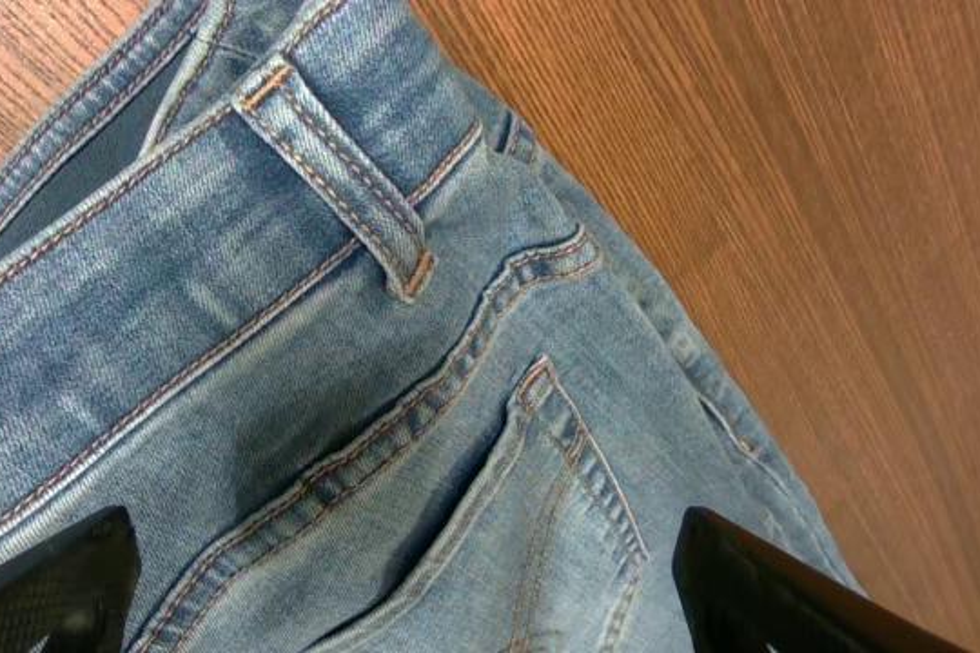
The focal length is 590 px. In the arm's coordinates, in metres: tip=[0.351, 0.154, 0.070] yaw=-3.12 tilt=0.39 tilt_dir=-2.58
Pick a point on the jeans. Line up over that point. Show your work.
Jeans: pixel (284, 320)
Going straight down, the gripper lands at: (316, 378)
Offset right in the image ≈ -0.009 m
Offset up in the image ≈ 0.018 m
Image right, in the arm's axes = (cos(yaw), sin(yaw)) = (cos(-3.12), sin(-3.12)) = (-1.000, -0.022)
Image up, in the arm's axes = (-sin(yaw), cos(yaw)) = (0.022, -1.000)
Move = offset right · image right + offset up · image up = -0.009 · (-1.000, -0.022) + 0.018 · (0.022, -1.000) = (0.009, -0.018) m
Goal = tip + move = (0.351, 0.154) + (0.009, -0.018) = (0.360, 0.136) m
Length of the move = √(0.009² + (-0.018)²) = 0.02012 m
Lined up before the move (within 0.02 m)? 0.02012 ≥ 0.02, so no
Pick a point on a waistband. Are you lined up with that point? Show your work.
Waistband: pixel (8, 378)
Going straight down, the gripper lands at: (316, 378)
Offset right in the image ≈ -0.074 m
Offset up in the image ≈ 0.010 m
Image right, in the arm's axes = (cos(yaw), sin(yaw)) = (cos(-3.12), sin(-3.12)) = (-1.000, -0.022)
Image up, in the arm's axes = (-sin(yaw), cos(yaw)) = (0.022, -1.000)
Move = offset right · image right + offset up · image up = -0.074 · (-1.000, -0.022) + 0.010 · (0.022, -1.000) = (0.074, -0.008) m
Goal = tip + move = (0.351, 0.154) + (0.074, -0.008) = (0.425, 0.146) m
Length of the move = √(0.074² + (-0.008)²) = 0.074 m
Lined up (within 0.02 m)? 0.074 ≥ 0.02, so no
